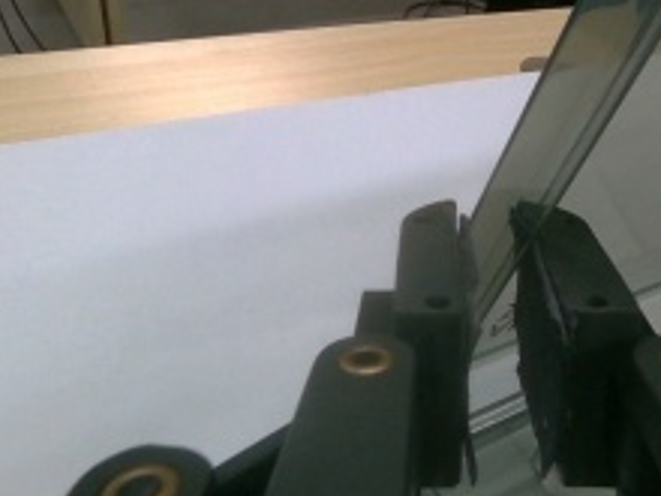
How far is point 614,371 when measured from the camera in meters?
0.069

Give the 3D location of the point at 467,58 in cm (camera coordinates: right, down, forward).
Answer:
(8.9, -12.3, 40.9)

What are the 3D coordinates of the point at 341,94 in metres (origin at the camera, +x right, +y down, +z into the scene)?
(0.007, -0.086, 0.363)

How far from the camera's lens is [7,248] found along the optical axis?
0.234m

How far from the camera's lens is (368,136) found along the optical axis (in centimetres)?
29.8

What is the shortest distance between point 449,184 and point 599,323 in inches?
8.46

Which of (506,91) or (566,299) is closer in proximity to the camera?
(566,299)

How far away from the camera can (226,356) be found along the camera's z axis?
213 millimetres

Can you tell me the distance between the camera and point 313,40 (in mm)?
400

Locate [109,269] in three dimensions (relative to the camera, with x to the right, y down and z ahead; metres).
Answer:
(-0.073, 0.007, 0.232)

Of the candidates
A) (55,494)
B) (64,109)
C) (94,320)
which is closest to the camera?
(55,494)

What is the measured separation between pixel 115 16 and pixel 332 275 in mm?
1345

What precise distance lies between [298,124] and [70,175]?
9.6 cm

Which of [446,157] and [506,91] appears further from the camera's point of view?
[506,91]

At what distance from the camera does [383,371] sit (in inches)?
2.71

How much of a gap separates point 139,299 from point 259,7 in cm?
159.4

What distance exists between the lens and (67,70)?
34.8cm

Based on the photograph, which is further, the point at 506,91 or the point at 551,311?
the point at 506,91

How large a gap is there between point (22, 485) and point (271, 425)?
6.4 centimetres

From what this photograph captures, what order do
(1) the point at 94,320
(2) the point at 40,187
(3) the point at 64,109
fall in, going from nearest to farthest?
(1) the point at 94,320
(2) the point at 40,187
(3) the point at 64,109

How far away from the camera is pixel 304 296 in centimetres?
23.2

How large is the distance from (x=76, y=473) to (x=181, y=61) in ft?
0.799

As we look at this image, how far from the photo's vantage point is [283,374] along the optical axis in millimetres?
210
